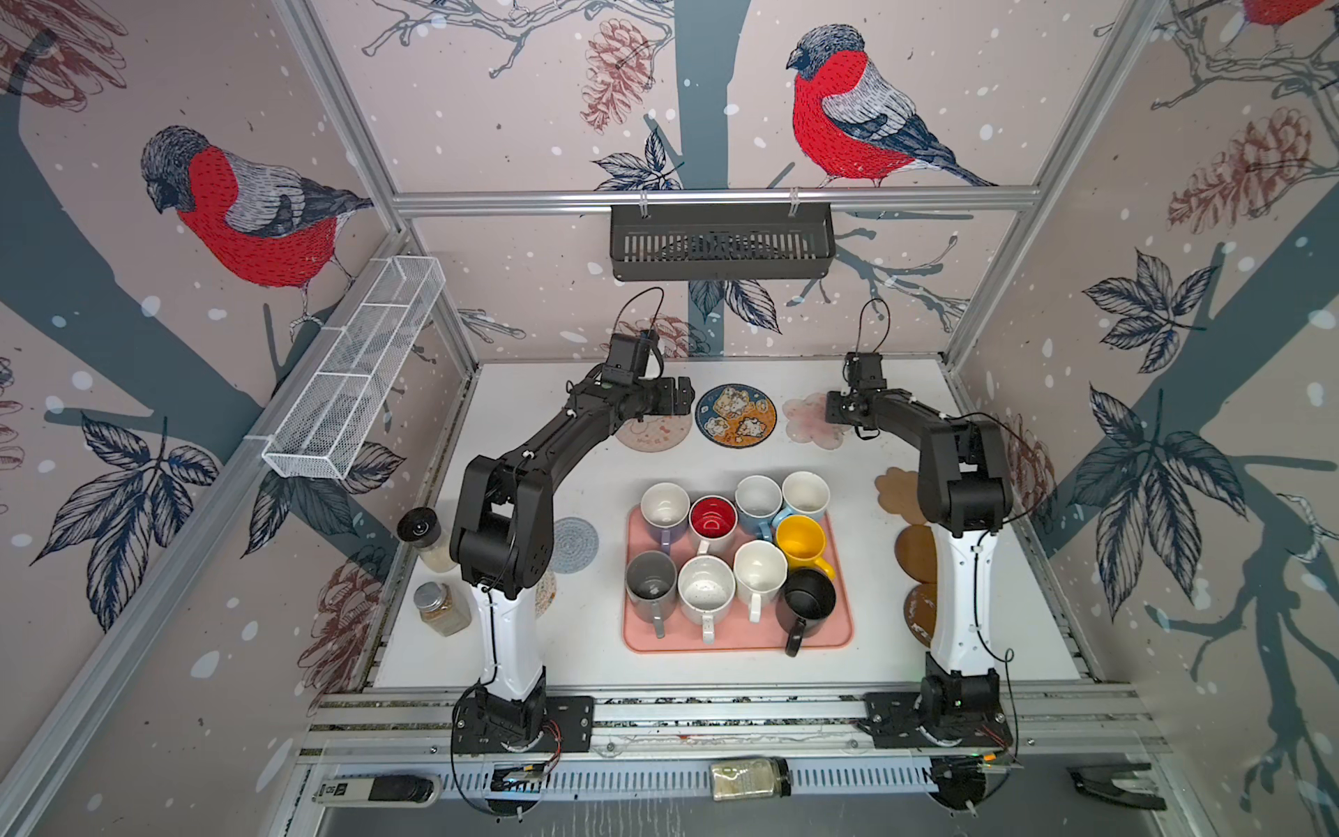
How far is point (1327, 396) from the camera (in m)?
0.522
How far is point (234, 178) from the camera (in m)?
0.647
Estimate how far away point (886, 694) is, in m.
0.764
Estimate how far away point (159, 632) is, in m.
0.505
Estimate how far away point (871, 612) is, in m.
0.856
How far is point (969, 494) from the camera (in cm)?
62.6
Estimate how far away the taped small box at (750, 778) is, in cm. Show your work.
Endpoints: (709, 778), (792, 778)
Physical size ≈ 11.0 cm
Size in the image = 792 - 709 = 83 px
Focal length ≈ 510 px
Distance from the camera = focal length * physical size / size in the image = 510 * 11.0 / 83 = 67.6 cm
